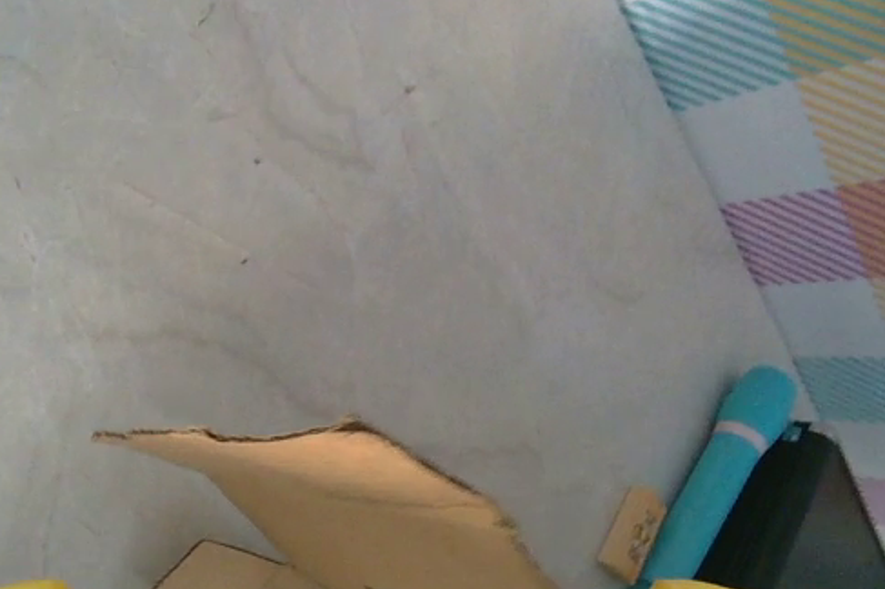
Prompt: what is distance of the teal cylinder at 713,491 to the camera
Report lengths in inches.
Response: ~19.9 inches

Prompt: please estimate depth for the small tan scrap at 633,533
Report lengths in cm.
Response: ~48.1 centimeters

